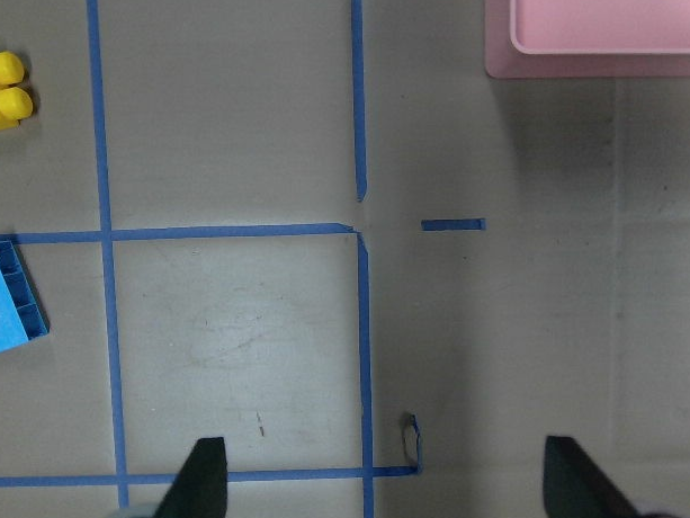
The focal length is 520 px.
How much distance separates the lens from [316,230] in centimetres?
49.1

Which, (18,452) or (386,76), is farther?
(18,452)

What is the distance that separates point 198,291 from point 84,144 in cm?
17.1

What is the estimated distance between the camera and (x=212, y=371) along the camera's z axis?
0.503 meters

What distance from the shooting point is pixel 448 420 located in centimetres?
50.6

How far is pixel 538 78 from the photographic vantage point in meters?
0.478

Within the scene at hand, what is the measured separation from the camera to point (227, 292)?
1.627 ft

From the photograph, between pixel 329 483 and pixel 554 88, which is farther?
pixel 329 483

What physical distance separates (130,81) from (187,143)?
0.076 m

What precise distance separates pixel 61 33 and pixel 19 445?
39.4cm

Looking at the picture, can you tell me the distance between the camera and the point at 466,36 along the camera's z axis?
18.71 inches

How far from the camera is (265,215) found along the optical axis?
0.490 m

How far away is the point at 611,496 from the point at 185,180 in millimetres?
445

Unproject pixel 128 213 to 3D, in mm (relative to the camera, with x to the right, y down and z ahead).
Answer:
(-202, -43, 490)

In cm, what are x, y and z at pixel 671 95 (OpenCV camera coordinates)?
(30.2, -15.2, 47.9)

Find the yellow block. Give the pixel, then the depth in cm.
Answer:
[6, 92], 45.7 cm

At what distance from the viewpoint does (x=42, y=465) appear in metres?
0.511
